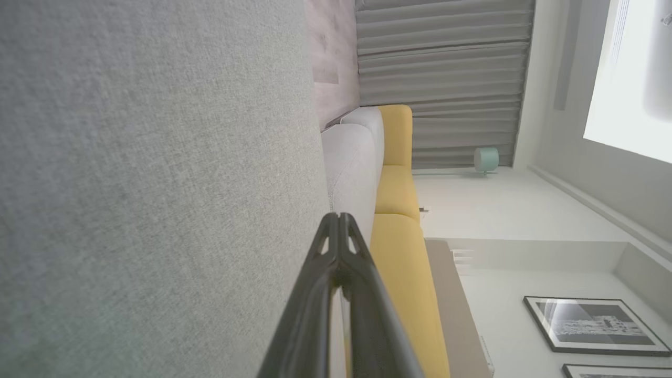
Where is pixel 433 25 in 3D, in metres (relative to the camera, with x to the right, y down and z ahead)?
(1.192, -2.130, 3.055)

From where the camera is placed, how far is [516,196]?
2.61m

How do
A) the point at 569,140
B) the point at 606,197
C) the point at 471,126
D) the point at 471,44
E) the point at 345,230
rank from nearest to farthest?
the point at 345,230, the point at 606,197, the point at 569,140, the point at 471,44, the point at 471,126

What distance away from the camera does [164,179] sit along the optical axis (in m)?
0.12

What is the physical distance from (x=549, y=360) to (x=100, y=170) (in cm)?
194.0

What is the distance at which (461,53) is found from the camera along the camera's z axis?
3108 mm

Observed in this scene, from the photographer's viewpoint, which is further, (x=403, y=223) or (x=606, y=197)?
(x=606, y=197)

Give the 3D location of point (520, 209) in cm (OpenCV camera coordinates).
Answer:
(170.3, 8.9, 231.7)

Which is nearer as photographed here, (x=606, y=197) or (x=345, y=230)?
(x=345, y=230)

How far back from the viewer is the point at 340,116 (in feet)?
7.49

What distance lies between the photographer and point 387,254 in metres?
1.33

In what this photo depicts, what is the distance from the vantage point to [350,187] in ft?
2.58

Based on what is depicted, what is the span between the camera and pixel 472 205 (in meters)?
2.48

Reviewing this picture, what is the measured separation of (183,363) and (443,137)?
12.665ft

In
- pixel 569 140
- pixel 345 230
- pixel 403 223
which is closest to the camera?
pixel 345 230

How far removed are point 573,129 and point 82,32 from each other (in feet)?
12.45

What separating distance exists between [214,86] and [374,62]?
144.65 inches

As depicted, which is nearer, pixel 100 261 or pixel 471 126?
pixel 100 261

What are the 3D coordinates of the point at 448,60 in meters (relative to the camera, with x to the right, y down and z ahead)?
(1.416, -1.749, 3.160)

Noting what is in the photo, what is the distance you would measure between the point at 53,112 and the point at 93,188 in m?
0.03

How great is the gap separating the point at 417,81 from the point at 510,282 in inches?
103.28

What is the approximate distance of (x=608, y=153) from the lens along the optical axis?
2214 millimetres

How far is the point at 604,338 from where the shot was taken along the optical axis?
4.501ft
